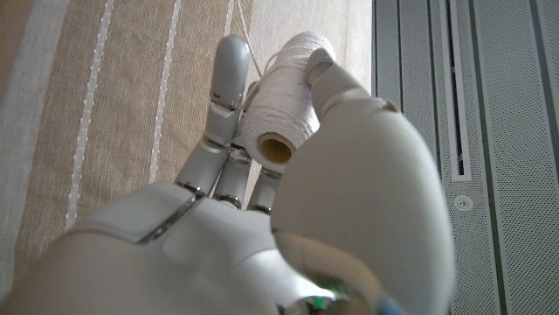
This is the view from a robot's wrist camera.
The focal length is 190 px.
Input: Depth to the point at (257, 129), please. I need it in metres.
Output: 0.11 meters.
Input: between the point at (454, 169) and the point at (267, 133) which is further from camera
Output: The point at (454, 169).
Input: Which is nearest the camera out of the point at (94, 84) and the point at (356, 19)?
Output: The point at (94, 84).
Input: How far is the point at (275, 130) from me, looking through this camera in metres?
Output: 0.10 meters.
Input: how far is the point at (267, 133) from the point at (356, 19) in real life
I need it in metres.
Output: 0.77 meters.
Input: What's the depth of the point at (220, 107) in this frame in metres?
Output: 0.11 meters.
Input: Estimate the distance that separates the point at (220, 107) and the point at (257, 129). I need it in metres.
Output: 0.02 meters.
